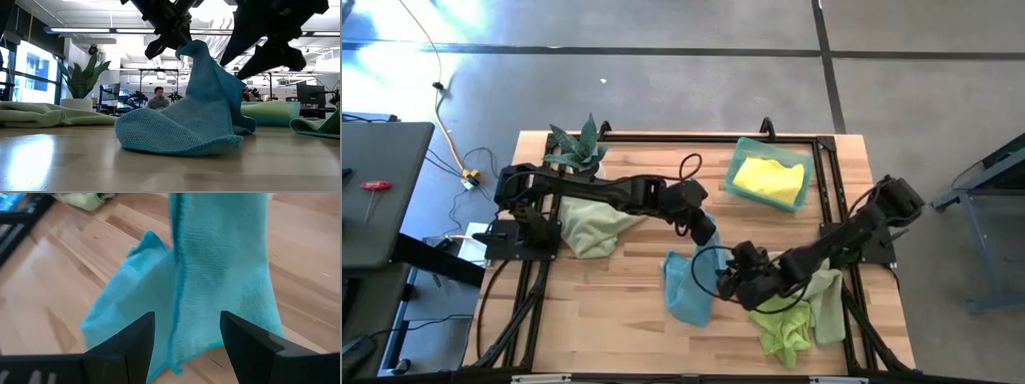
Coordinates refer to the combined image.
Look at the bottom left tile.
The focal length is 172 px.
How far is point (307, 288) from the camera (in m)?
0.169
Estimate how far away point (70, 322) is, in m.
0.273
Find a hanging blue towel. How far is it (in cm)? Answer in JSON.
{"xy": [223, 272], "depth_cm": 17.4}
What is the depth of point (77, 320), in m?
0.269
